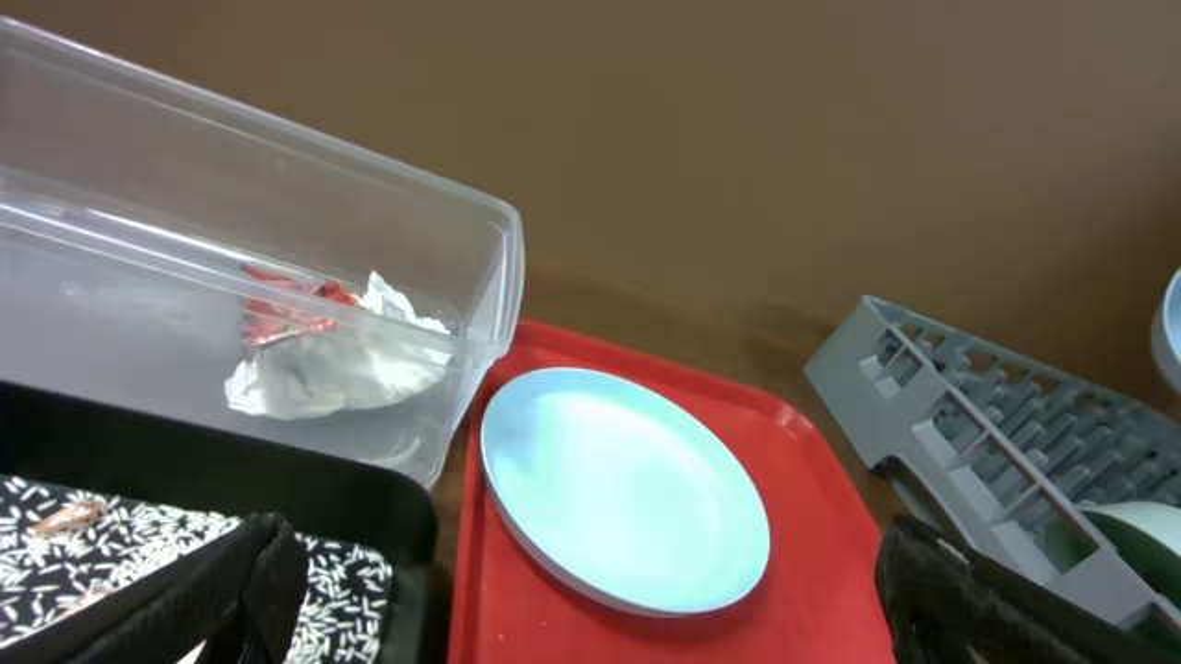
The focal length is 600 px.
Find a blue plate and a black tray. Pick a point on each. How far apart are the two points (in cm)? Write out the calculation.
Blue plate: at (624, 497), depth ≈ 36.3 cm
Black tray: at (80, 443), depth ≈ 23.4 cm
Difference in the image plane ≈ 22.9 cm
Depth difference = 36.3 - 23.4 = 12.9 cm
Distance = √(difference in the image plane² + depth difference²) = √(22.9² + 12.9²) = 26.3 cm
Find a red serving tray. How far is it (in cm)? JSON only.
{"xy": [809, 618], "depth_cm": 34.2}
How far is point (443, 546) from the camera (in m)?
0.285
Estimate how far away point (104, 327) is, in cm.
30.9
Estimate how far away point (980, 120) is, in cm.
59.9
